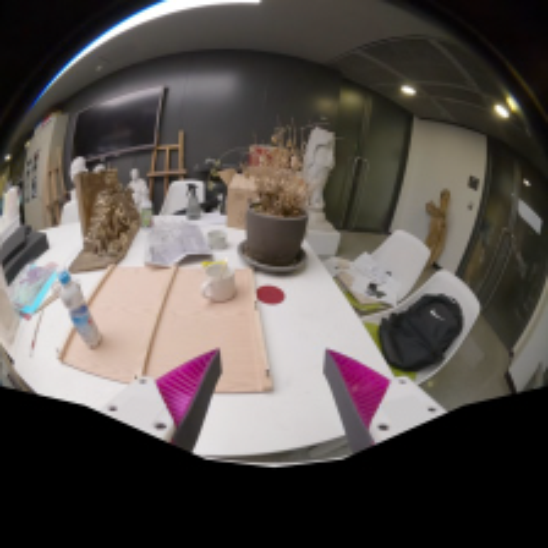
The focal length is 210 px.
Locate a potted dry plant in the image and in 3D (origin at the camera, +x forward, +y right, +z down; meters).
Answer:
(277,231), at (0.689, 0.007, -0.136)

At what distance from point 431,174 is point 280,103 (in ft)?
9.047

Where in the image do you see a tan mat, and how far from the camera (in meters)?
(214, 333), 0.495 meters

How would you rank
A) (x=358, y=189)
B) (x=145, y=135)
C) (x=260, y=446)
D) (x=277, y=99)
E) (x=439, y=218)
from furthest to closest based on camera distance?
1. (x=358, y=189)
2. (x=439, y=218)
3. (x=277, y=99)
4. (x=145, y=135)
5. (x=260, y=446)

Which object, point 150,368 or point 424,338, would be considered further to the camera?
point 424,338

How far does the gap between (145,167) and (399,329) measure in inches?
119.26

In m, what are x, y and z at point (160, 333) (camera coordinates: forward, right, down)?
(0.461, -0.286, 0.152)

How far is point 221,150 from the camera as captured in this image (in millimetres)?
2241

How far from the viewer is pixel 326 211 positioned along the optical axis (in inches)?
128.75

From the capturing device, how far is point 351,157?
2837mm

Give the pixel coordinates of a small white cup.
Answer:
[218, 282]

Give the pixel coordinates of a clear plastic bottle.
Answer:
[81, 314]

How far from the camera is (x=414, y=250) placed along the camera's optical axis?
1187mm

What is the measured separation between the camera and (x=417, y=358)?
2.348ft

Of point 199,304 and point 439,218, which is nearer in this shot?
point 199,304

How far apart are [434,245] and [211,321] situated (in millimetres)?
3395

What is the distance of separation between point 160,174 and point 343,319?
2.643 meters

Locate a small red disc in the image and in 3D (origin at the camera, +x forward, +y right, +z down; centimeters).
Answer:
(270, 294), at (66.0, -1.6, 6.8)

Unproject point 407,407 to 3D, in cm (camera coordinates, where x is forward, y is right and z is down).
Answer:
(6.8, 6.1, 6.2)

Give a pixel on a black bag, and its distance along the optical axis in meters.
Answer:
(422, 333), 0.754 meters

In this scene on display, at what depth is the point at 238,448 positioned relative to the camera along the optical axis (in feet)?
0.892

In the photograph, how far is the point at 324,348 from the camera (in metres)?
0.504

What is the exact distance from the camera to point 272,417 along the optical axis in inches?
13.36
